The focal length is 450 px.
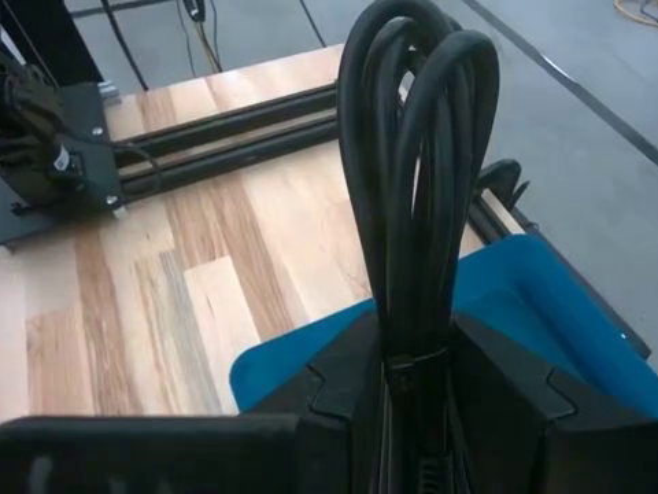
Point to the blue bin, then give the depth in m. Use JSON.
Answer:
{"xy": [564, 330], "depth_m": 0.348}

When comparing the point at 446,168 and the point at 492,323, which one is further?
the point at 492,323

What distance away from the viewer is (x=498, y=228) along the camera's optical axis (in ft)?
1.40

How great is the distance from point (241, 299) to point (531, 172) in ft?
5.09

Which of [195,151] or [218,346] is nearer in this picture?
[218,346]

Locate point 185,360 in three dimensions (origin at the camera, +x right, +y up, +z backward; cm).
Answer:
(-11.6, -9.2, -37.4)

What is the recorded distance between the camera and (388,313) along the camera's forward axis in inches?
3.70

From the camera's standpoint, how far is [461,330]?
3.59 inches

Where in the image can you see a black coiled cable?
(411, 163)

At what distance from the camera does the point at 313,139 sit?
514 millimetres

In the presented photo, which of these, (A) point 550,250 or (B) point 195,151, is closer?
(A) point 550,250

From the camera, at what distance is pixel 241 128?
1.724 feet

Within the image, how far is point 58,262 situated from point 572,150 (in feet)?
6.03

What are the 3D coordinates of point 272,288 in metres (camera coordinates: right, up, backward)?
(-0.050, -0.038, -0.409)

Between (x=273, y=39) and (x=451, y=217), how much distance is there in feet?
7.87

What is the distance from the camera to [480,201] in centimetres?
44.2

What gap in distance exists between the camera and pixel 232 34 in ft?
7.44

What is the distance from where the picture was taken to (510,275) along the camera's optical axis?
382 millimetres
